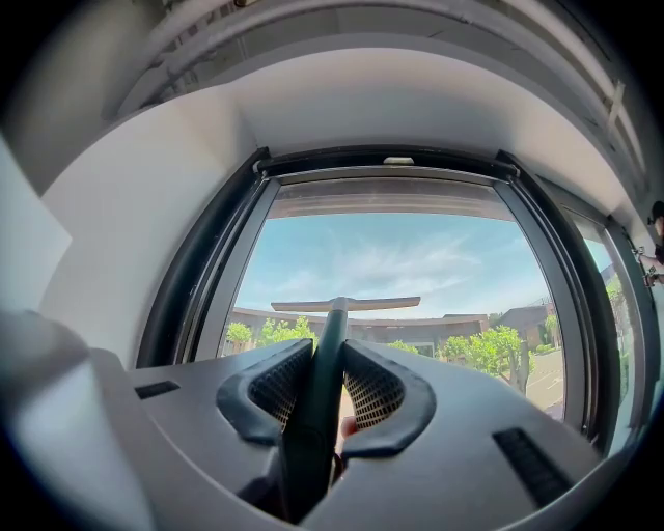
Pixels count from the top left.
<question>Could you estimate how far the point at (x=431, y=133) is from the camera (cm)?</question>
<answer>About 36.8 cm from the camera.</answer>
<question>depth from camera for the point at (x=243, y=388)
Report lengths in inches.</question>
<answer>1.6 in, roughly.</answer>
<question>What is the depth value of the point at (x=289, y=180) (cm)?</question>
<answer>The point at (x=289, y=180) sits about 50.0 cm away.</answer>
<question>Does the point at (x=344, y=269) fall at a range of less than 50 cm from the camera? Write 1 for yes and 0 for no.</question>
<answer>1</answer>
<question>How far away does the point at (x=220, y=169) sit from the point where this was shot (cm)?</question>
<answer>Around 33.7 cm.</answer>
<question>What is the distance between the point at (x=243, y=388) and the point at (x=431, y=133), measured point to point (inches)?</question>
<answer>Estimated: 26.4 in.</answer>
